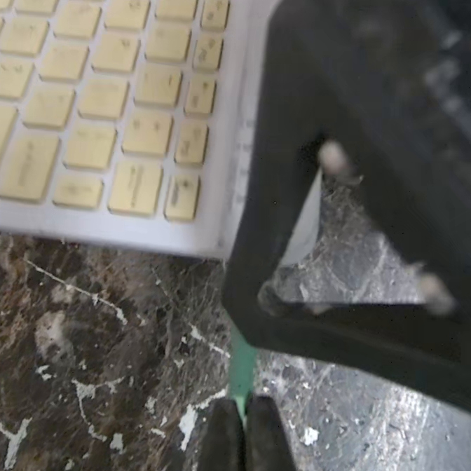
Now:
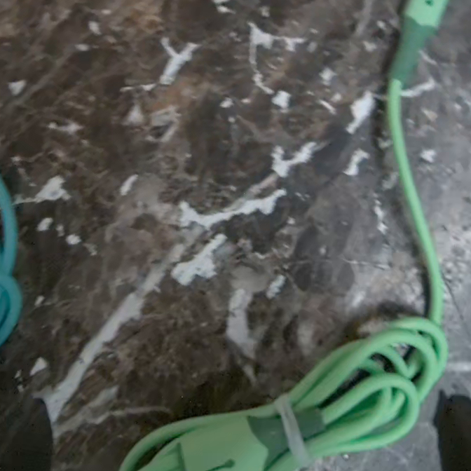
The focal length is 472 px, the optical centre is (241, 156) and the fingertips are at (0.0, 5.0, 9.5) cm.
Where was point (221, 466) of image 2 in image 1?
out of view
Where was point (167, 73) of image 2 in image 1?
[9, 457]
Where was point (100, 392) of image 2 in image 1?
out of view
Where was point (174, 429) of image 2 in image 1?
out of view
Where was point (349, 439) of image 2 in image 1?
out of view
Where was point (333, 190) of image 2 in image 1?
out of view
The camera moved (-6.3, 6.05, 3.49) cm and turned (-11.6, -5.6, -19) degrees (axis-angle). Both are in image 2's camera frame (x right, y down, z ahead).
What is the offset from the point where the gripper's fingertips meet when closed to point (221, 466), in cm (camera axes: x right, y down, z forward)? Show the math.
Match in image 1: out of view, so can't triangulate
Depth by eye ≈ 12.7 cm
Right of the camera ≈ -0.6 cm
Down from the camera ≈ 7.8 cm
From the fingertips = (right, down, depth) - fingertips = (-0.6, 7.8, 12.7) - (0.0, 5.0, 9.5) = (-0.6, 2.8, 3.2) cm
Is that point where the fingertips would close? no
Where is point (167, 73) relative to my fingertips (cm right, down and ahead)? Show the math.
Match in image 1: (9, 457)
Lens distortion: small, but non-square pixels can throw off triangulation
Depth by eye ≈ 15.4 cm
Right of the camera ≈ -2.4 cm
Down from the camera ≈ -2.5 cm
From the fingertips = (right, down, depth) - fingertips = (-2.4, -2.5, 15.4) - (0.0, 5.0, 9.5) = (-2.4, -7.5, 5.9) cm
Is that point where the fingertips would close? no
